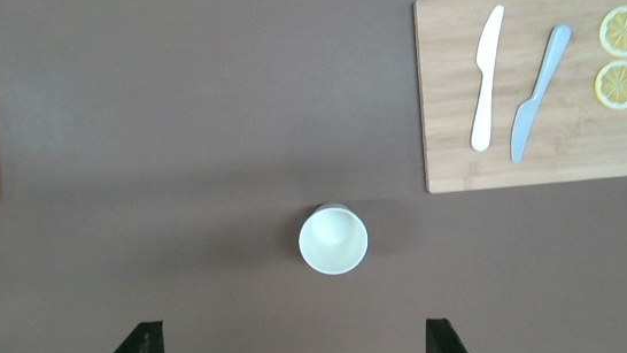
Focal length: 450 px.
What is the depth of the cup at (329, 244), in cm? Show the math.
Physical size ≈ 8.3 cm
Opposite edges: (309, 265), (358, 216)
Size in the image = sqrt((358 - 309)^2 + (265 - 216)^2) = 69 px
Depth = focal length * physical size / size in the image = 450 * 8.3 / 69 = 54.1 cm
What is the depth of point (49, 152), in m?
0.573
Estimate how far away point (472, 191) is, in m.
0.573
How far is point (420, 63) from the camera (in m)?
0.547
